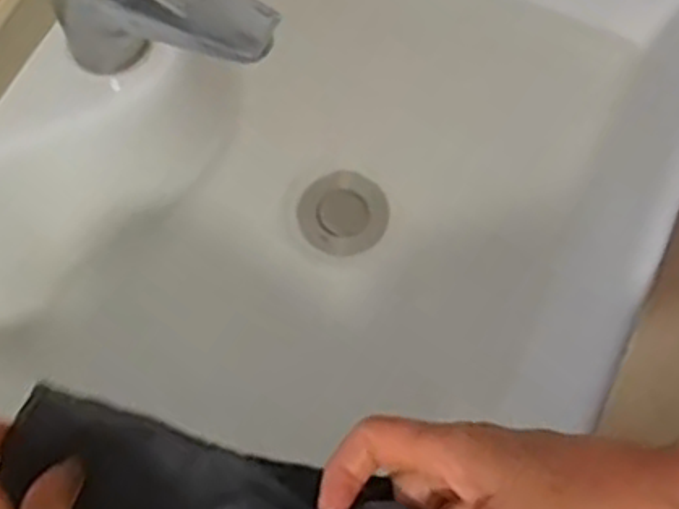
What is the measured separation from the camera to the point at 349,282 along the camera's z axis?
642mm

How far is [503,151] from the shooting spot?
25.87 inches

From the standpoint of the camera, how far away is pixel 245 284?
63.2 centimetres

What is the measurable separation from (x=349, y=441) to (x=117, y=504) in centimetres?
10.4

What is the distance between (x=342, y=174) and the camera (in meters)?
0.66

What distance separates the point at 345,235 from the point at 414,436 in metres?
0.25

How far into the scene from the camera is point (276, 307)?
0.63 metres

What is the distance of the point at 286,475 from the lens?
461 millimetres

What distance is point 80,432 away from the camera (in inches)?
16.71

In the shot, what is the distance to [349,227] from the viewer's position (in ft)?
2.13

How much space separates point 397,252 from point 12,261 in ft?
0.79

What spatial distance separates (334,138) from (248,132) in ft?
0.19

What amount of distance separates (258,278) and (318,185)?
74 millimetres

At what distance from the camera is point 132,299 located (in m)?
0.61

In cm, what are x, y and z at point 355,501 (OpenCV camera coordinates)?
(0.7, 10.7, 43.7)

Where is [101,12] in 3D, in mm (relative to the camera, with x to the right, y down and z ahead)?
(-126, -128, 514)

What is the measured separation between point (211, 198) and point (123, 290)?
0.08 m

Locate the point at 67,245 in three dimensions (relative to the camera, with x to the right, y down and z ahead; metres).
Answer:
(-0.166, -0.006, 0.598)
